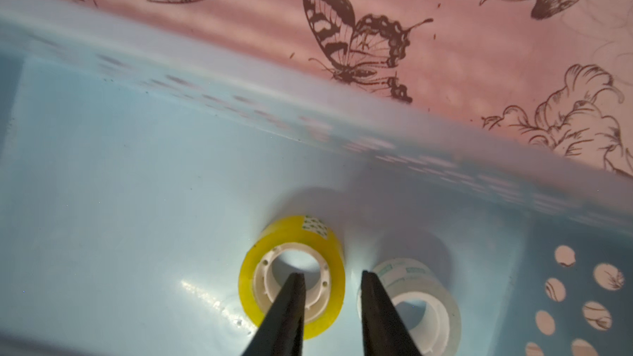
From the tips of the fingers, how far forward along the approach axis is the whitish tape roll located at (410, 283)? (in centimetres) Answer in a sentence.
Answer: The along-axis distance from the fingertips to the whitish tape roll located at (410, 283) works out to 1.3 cm.
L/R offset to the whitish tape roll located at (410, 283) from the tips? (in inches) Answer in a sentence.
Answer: The lateral offset of the whitish tape roll located at (410, 283) from the gripper fingertips is 1.4 in right.
